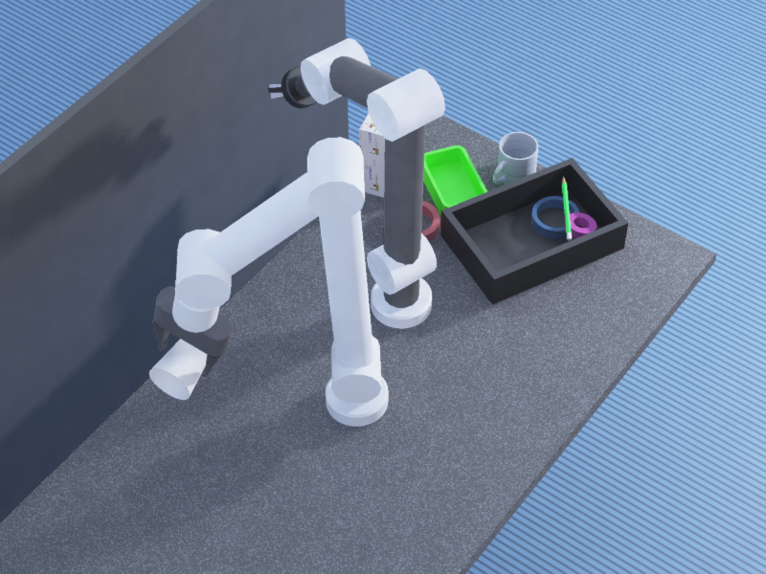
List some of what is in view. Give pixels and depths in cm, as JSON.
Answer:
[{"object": "tray", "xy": [451, 177], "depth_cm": 331.7}]

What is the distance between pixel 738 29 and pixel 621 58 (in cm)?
37.2

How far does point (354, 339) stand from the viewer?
2766mm

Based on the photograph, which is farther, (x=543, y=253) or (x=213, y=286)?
(x=543, y=253)

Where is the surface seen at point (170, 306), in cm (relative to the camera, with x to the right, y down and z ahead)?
(-35.0, 3.2, 269.4)

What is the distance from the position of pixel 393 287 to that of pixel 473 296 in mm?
216

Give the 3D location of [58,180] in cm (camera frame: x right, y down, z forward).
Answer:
(-57.0, -18.8, 286.8)

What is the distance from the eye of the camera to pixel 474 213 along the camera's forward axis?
3199 millimetres

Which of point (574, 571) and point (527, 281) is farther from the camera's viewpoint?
point (574, 571)

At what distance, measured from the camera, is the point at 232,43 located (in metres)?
3.127

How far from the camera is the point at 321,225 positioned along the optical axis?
8.432 feet

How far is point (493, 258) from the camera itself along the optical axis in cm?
317.7

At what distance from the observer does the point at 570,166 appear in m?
3.245

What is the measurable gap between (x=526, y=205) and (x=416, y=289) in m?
0.362

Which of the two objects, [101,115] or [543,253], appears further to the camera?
[543,253]

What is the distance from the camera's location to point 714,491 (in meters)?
3.716

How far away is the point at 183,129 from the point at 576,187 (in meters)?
0.786

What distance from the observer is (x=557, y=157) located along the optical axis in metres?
4.396
